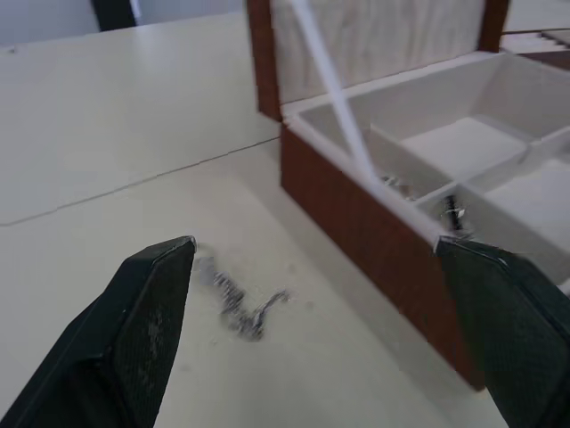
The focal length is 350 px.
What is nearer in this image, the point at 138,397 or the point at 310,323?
the point at 138,397

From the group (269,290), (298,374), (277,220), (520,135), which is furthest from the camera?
(520,135)

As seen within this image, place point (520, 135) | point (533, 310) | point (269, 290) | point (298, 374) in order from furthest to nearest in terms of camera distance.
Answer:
1. point (520, 135)
2. point (269, 290)
3. point (298, 374)
4. point (533, 310)

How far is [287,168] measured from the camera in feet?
0.759

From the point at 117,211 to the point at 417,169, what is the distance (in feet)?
0.659

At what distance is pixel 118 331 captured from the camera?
0.195 feet

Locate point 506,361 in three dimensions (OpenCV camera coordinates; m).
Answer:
(0.045, 0.030, 0.070)

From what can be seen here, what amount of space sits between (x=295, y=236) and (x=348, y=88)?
4.56 inches

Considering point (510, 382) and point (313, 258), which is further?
point (313, 258)

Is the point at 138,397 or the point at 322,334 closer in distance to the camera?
the point at 138,397

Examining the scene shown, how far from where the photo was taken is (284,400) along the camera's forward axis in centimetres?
15.0

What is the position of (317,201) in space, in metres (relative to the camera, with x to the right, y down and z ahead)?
(0.020, -0.008, 0.211)

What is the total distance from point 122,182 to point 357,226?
176 millimetres

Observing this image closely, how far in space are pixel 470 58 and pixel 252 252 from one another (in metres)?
0.239

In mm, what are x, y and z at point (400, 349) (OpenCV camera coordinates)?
(55, 64, 167)

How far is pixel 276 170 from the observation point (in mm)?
267

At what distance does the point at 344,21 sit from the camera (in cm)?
22.7

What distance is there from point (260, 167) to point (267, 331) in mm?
135

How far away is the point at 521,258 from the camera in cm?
7.5

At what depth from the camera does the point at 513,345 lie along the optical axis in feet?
0.222

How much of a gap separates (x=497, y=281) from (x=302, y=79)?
19.2 centimetres

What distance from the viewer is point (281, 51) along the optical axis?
21.5 cm

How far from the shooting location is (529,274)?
70mm
